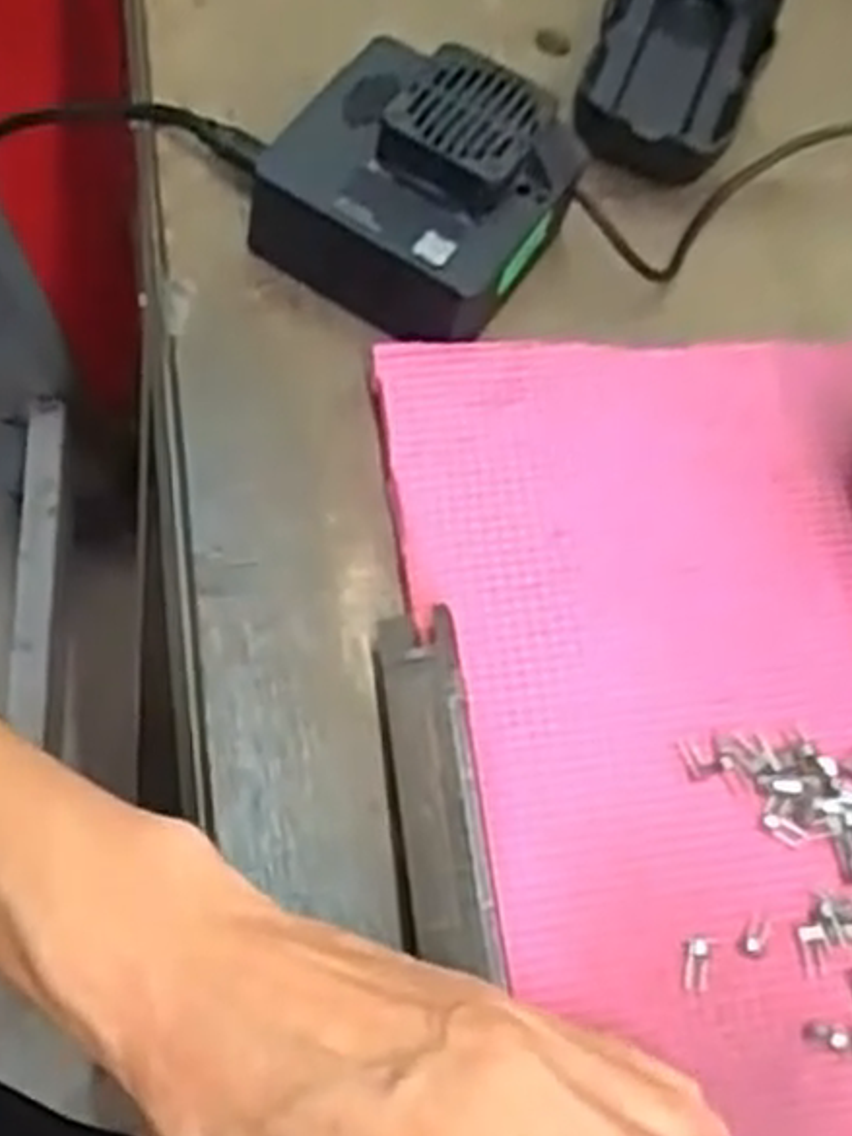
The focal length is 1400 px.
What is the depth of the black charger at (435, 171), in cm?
42.0
